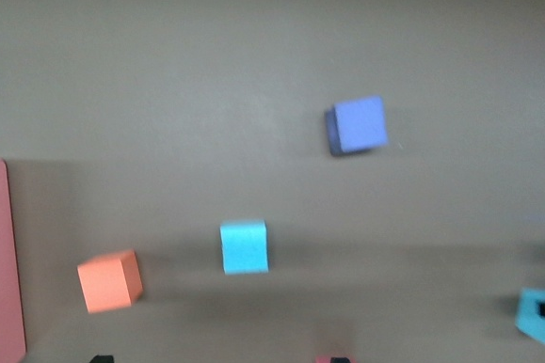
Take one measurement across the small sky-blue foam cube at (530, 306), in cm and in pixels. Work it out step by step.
Real size ~ 7.0 cm
Edge pixels: (530, 289), (530, 336)
Size in pixels = 336 - 289 = 47 px
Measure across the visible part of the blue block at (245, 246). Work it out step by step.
Real size ~ 5.8 cm
Edge pixels: (222, 248), (267, 246)
Size in pixels = sqrt((267 - 222)**2 + (248 - 246)**2) = 45 px
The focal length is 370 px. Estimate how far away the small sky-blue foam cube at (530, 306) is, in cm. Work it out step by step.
Distance = focal length * real size / size in pixels = 370 * 7.0 / 47 = 55.1 cm
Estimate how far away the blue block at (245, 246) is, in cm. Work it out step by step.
Distance = focal length * real size / size in pixels = 370 * 5.8 / 45 = 47.7 cm
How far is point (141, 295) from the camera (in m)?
0.544
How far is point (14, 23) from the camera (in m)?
0.487
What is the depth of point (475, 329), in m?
0.554
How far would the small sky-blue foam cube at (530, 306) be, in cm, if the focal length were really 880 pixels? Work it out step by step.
Distance = focal length * real size / size in pixels = 880 * 7.0 / 47 = 131.1 cm
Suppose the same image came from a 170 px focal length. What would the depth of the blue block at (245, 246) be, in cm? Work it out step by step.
Distance = focal length * real size / size in pixels = 170 * 5.8 / 45 = 21.9 cm
